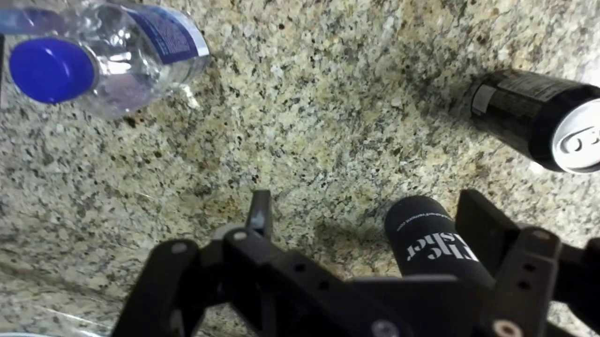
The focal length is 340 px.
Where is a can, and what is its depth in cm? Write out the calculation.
Pixel: (536, 109)
Endpoints: (530, 158), (547, 75)
Apparent size = √((547 - 530)² + (158 - 75)²) = 85 px
Physical size ≈ 6.7 cm
Depth = focal length · physical size / apparent size = 340 · 6.7 / 85 = 26.8 cm
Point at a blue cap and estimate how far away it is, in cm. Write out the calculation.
Pixel: (53, 73)
Endpoints: (52, 38), (52, 103)
Apparent size = 103 - 38 = 65 px
Physical size ≈ 3.0 cm
Depth = focal length · physical size / apparent size = 340 · 3.0 / 65 = 15.7 cm
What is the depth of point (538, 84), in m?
0.262
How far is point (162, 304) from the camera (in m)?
0.084
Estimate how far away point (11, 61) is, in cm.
15.9
